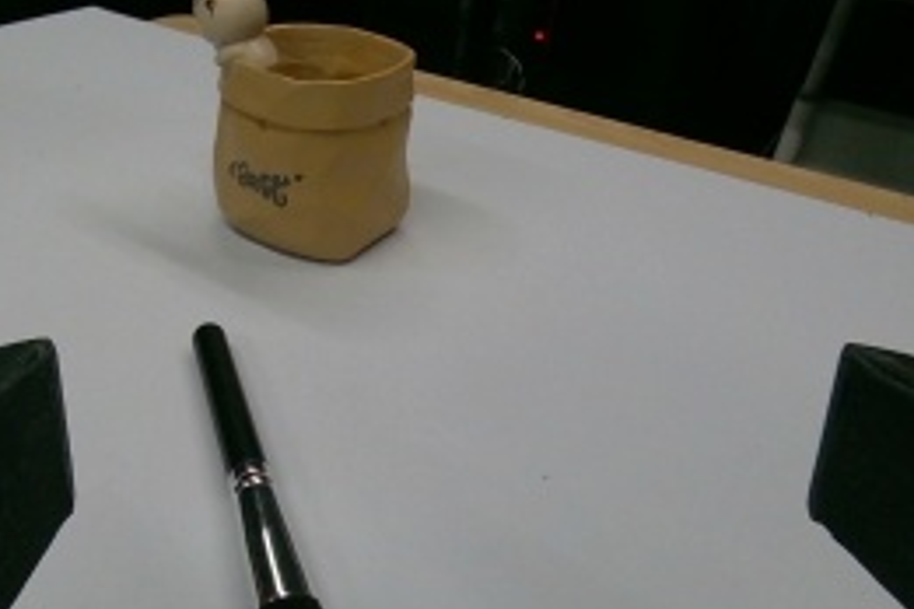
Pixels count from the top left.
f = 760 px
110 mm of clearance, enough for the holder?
yep
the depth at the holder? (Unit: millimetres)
285
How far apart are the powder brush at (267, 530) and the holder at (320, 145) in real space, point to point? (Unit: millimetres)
153
